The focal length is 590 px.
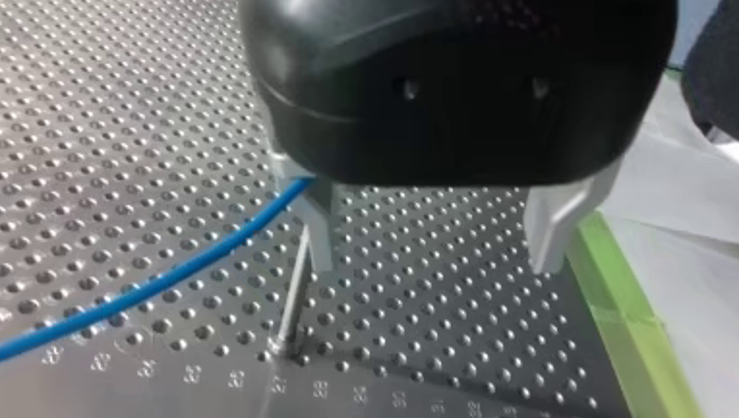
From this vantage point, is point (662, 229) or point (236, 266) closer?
point (236, 266)

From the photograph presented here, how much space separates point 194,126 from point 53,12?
0.192 meters

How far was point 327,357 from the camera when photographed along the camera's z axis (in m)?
0.299

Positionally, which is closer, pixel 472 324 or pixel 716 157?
pixel 472 324

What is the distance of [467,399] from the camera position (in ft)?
0.980

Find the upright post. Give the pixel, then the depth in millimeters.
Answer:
(295, 293), 274 millimeters

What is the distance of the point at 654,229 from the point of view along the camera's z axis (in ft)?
1.599

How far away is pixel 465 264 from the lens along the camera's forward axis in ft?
1.265

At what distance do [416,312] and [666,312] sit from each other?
18.8cm

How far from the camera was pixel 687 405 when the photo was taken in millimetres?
333

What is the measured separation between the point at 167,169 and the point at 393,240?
0.153m

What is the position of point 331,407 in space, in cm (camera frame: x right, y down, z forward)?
(-1.8, 9.4, 27.6)

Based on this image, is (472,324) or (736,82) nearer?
(472,324)

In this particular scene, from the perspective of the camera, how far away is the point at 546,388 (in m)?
0.318

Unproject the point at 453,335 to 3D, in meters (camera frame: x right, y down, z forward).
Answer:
(0.048, 0.072, 0.332)

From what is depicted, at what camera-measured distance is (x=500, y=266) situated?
1.287 feet

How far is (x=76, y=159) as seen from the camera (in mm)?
376

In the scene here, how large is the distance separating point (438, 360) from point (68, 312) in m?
0.186
